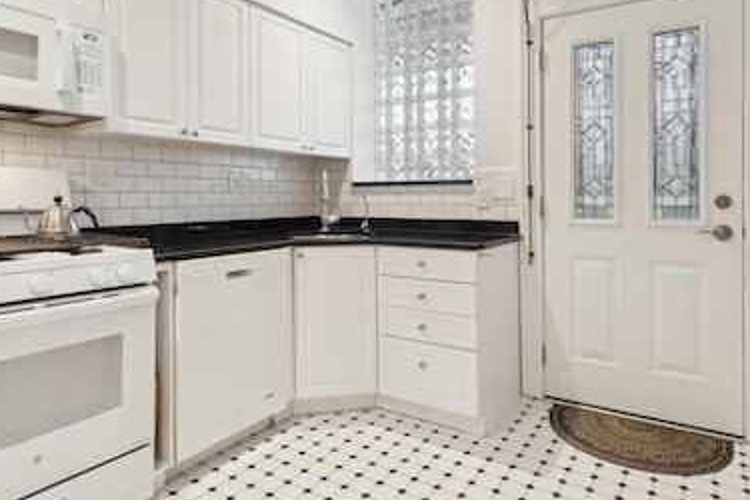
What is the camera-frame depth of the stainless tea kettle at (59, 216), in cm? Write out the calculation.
Opposite edges: (26, 229), (92, 210)
Real size across the line of sight ~ 26.2 cm
Size in the image = sqrt((92 - 26)**2 + (229 - 210)**2) = 69 px
Focal length ~ 540 px
Distance from the camera = focal length * real size / size in the image = 540 * 26.2 / 69 = 205.0 cm
